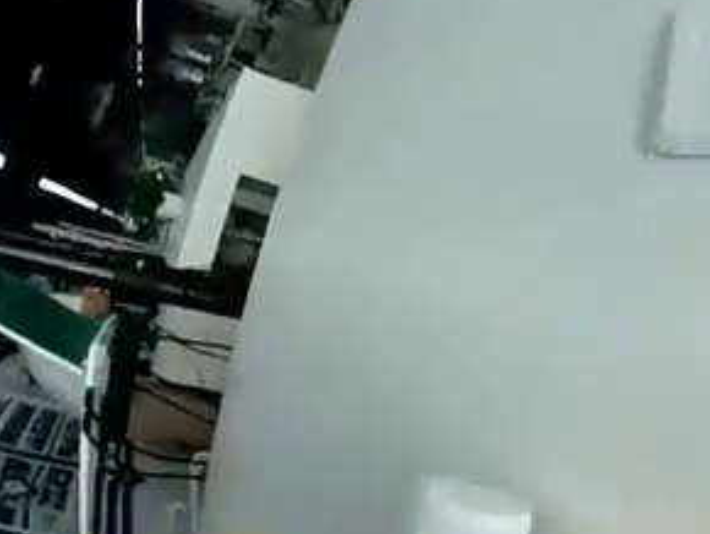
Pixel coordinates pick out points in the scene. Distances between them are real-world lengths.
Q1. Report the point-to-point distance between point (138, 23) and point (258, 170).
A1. 3.80 metres

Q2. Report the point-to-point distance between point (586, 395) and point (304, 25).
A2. 5.13 metres

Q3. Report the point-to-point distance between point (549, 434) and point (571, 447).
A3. 0.01 metres

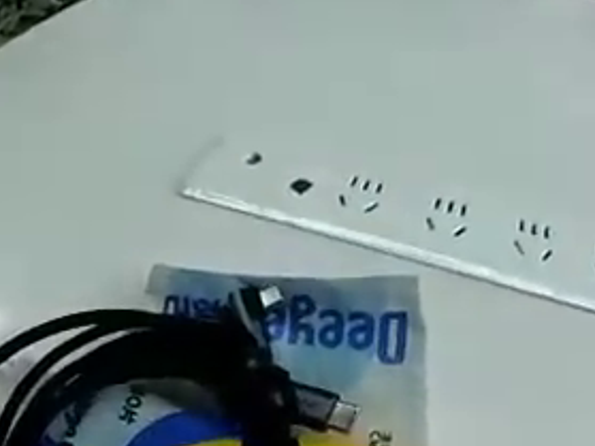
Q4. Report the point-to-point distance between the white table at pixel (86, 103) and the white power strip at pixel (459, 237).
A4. 0.28 metres

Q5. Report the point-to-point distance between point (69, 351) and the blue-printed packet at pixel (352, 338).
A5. 0.10 metres

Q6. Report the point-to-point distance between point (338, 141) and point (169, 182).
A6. 0.09 metres

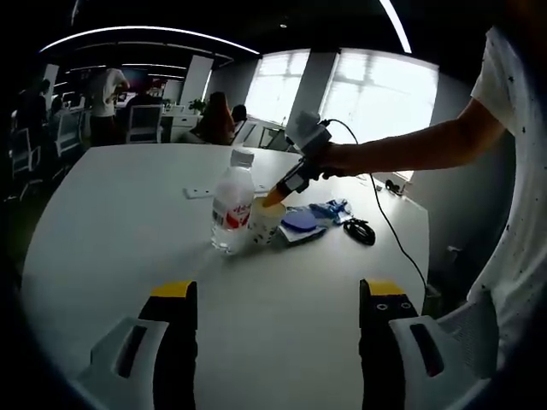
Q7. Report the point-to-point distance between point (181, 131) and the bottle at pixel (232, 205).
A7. 2.99 metres

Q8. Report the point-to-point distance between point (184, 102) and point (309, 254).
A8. 5.99 metres

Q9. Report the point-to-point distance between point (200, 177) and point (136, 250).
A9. 0.36 metres

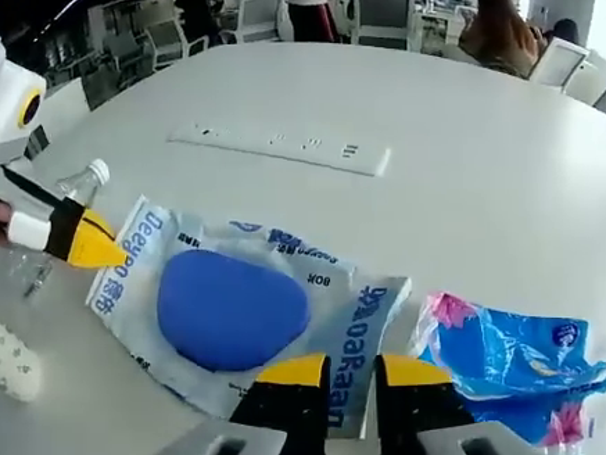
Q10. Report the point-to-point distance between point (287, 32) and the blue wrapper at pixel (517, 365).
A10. 3.21 metres

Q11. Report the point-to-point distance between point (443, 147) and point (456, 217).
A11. 0.12 metres

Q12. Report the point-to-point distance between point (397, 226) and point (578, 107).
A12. 0.73 metres

